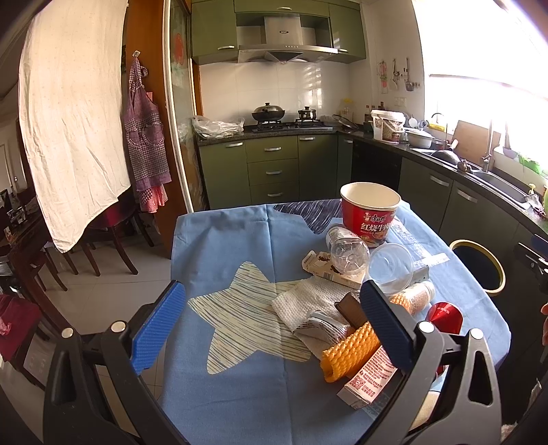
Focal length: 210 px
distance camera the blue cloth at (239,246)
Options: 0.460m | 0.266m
0.460m
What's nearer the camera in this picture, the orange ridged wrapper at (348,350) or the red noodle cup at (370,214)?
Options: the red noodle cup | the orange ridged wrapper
the orange ridged wrapper
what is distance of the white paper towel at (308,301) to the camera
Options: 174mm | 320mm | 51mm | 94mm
320mm
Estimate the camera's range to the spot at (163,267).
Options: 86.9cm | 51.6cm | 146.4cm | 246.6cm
146.4cm
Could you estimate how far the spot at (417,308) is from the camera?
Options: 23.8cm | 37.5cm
23.8cm
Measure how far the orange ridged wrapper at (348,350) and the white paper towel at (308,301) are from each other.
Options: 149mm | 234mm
149mm
